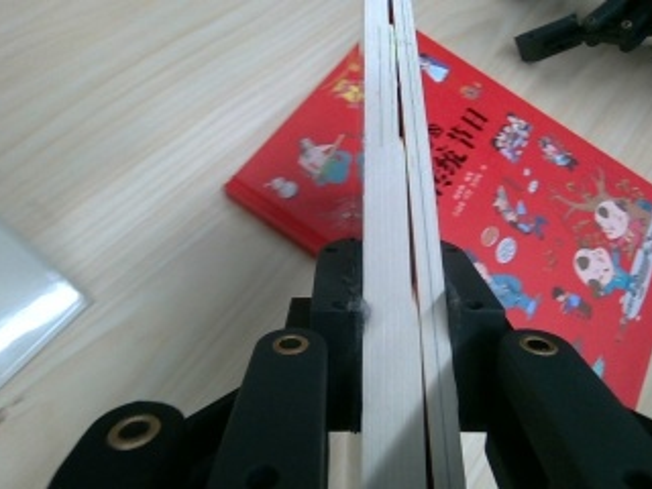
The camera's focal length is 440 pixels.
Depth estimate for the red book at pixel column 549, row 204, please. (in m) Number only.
0.26

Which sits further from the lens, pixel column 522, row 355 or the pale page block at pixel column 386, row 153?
pale page block at pixel column 386, row 153

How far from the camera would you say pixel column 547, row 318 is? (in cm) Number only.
24

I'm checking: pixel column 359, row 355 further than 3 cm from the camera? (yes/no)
yes

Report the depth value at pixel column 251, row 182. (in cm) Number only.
24

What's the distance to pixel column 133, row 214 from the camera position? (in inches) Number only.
9

